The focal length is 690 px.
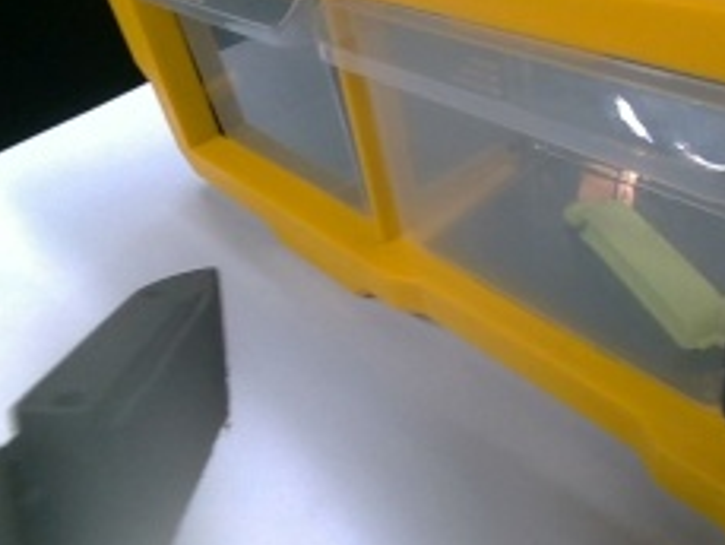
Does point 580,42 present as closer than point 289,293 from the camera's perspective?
Yes

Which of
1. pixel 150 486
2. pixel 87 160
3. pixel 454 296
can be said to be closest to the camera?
pixel 150 486

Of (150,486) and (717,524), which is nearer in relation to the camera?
(150,486)

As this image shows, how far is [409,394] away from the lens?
20.4cm

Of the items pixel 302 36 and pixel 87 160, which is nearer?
pixel 302 36

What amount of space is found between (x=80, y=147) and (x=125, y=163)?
0.041 m

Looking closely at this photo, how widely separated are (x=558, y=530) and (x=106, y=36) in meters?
0.616

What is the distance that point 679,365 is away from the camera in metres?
0.151

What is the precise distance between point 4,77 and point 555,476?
57.2 cm

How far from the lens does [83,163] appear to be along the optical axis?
0.366m

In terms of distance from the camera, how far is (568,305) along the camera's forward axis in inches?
6.77

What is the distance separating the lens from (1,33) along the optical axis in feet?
1.869

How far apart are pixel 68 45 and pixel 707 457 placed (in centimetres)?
62.1

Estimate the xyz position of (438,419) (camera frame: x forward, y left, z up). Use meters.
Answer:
(0.195, -0.022, -0.042)

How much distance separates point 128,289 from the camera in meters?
0.273

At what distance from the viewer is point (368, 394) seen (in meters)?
0.208

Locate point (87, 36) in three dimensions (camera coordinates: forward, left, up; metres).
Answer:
(0.624, 0.242, 0.209)

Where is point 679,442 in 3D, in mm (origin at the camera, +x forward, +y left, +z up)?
(147, -70, -37)

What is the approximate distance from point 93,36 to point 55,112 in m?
0.076

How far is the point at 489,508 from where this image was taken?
6.74 inches

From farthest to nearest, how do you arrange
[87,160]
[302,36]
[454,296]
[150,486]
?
[87,160] > [454,296] > [302,36] > [150,486]

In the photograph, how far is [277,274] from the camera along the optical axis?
262 mm
